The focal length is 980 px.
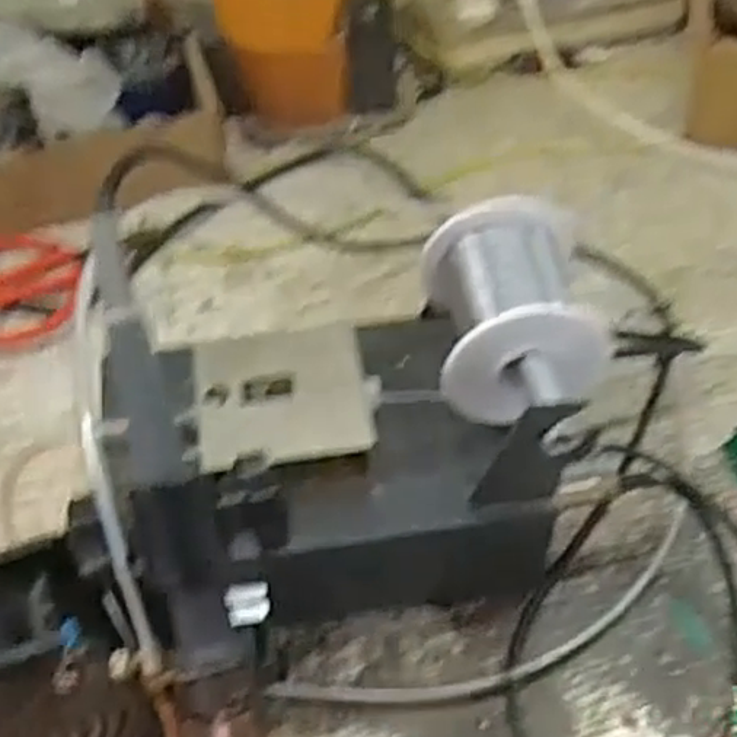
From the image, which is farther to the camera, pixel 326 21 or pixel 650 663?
pixel 326 21

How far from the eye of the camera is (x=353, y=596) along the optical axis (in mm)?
434

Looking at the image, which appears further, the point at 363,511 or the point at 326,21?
the point at 326,21

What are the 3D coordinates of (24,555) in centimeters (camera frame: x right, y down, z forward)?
(-11.5, 6.2, 32.6)

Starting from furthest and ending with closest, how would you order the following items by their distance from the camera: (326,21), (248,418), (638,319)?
(326,21) > (638,319) > (248,418)

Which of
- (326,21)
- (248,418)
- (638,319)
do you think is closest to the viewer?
(248,418)

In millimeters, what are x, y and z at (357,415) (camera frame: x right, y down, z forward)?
(-4, 19, 385)

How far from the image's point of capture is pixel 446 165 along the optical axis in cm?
61.8

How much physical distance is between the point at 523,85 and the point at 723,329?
22.9 centimetres

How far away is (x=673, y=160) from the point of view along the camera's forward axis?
60.5 centimetres

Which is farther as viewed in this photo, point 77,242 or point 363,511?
point 77,242

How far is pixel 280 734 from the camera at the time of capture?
400 mm

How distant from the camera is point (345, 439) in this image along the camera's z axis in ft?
1.24

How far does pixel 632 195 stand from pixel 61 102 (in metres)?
0.33

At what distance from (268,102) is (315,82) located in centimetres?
3.3

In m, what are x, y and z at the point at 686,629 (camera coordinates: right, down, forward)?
(0.139, 0.114, 0.420)

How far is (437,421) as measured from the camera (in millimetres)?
410

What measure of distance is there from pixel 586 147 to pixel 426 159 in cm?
10.1

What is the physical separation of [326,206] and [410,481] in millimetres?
244

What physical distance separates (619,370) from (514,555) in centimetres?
12.9

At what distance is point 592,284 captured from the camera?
0.54 metres

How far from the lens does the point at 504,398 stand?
37.6cm

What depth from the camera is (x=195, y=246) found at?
1.883 feet
